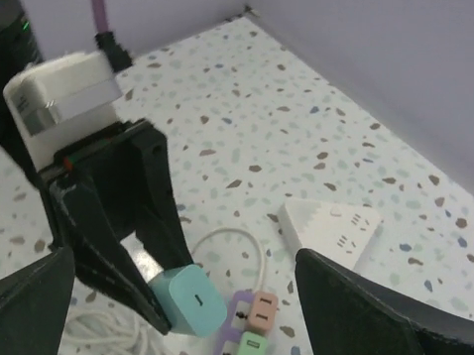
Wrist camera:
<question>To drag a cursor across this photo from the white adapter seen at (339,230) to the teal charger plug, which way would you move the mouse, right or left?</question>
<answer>Left</answer>
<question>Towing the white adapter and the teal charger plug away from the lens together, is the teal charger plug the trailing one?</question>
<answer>Yes</answer>
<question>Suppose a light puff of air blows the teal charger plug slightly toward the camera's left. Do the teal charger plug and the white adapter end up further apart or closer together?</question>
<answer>Further apart</answer>
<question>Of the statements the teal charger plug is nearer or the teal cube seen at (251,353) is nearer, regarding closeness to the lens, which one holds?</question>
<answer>The teal charger plug is nearer</answer>
